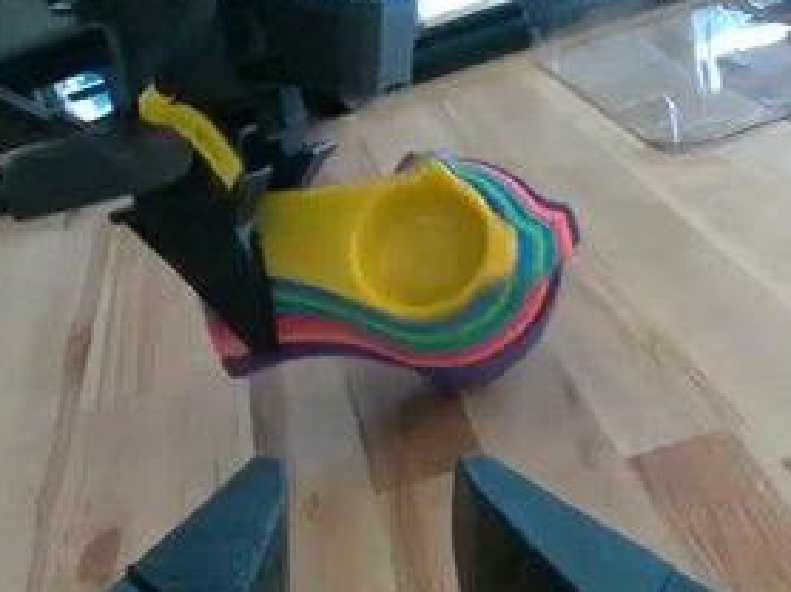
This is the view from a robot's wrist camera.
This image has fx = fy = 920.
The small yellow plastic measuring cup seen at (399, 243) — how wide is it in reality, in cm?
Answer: 4.9 centimeters.
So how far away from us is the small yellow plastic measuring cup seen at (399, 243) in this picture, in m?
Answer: 0.335 meters.
